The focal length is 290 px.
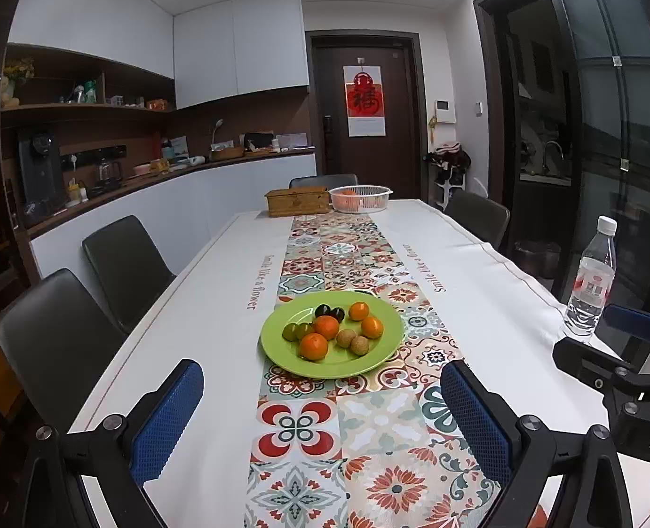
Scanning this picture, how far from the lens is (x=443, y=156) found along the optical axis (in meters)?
2.090

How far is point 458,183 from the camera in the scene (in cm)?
213.4

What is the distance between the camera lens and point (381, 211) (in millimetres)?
1158

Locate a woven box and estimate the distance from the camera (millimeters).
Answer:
[297, 201], 1170 millimeters

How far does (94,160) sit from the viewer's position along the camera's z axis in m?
1.234

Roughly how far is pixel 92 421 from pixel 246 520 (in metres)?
0.281

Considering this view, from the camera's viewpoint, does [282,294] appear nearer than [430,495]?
No

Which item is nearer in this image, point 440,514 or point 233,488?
point 440,514

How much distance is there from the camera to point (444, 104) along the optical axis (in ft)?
6.883

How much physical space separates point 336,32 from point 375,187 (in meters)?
1.661

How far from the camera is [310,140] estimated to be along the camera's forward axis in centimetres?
219.0

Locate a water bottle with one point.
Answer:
(591, 280)

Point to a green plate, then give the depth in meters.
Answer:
(386, 353), 0.375 meters

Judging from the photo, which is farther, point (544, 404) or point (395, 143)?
point (395, 143)

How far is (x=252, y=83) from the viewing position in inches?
68.85

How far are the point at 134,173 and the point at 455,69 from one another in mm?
2662

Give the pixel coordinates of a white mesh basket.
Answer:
[360,198]

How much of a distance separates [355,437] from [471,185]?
7.527 ft

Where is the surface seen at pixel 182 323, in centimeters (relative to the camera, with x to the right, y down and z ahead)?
(-28.0, 11.4, 51.3)

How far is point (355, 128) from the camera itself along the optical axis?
2.360 meters

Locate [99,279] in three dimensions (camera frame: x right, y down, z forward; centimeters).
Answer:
(-81.0, 4.3, 80.9)
